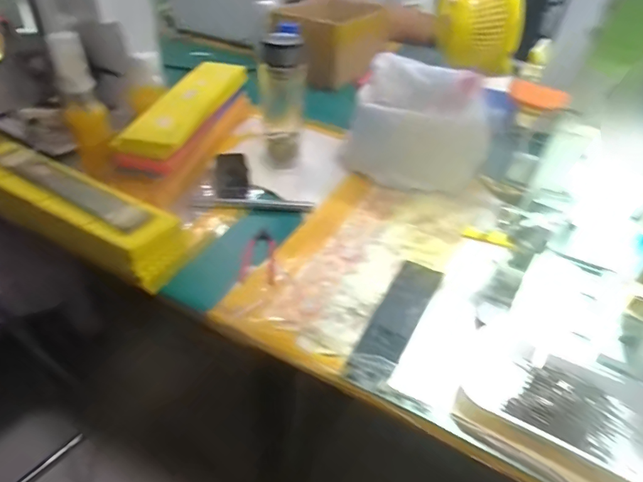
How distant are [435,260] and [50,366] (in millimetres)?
848

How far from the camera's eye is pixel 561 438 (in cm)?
38.8

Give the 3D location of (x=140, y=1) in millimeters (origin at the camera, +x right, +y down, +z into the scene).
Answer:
(-330, -438, 795)

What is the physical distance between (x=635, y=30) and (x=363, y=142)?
375 millimetres

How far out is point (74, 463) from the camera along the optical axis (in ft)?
3.764

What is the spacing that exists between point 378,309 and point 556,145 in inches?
11.15

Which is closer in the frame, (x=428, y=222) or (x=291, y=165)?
(x=428, y=222)

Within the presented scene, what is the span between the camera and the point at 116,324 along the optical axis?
110.7cm

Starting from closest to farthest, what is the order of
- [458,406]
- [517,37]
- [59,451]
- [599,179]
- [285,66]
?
[458,406], [599,179], [285,66], [517,37], [59,451]

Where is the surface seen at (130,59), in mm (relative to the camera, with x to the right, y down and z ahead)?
(-352, -334, 801)

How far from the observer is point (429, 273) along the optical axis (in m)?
0.557

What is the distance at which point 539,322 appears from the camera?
0.457m

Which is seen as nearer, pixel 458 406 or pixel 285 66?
pixel 458 406

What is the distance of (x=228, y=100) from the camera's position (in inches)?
32.34

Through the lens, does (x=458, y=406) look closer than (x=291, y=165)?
Yes

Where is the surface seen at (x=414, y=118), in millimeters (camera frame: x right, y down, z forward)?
(144, -189, 670)

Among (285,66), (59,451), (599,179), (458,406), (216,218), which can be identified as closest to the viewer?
(458,406)

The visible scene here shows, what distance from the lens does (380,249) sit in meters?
0.593

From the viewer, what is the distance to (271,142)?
777 mm

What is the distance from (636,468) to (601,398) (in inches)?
2.42

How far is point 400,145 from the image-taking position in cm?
69.0

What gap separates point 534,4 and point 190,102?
232.6 centimetres

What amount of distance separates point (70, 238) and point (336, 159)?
421 mm
